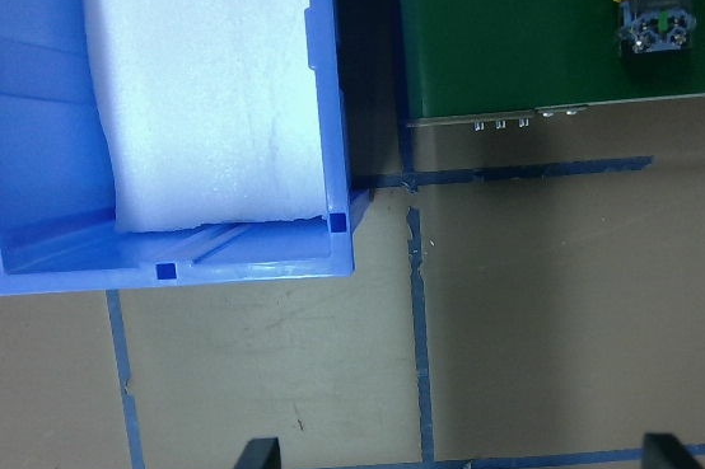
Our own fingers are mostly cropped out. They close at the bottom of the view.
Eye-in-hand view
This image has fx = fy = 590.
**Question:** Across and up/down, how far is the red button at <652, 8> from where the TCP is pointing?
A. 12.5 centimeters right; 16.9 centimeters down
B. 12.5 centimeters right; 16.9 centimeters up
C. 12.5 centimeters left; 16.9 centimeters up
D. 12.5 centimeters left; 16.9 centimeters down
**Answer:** B

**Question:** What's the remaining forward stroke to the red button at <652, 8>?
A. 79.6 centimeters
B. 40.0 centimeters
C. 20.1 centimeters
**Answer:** C

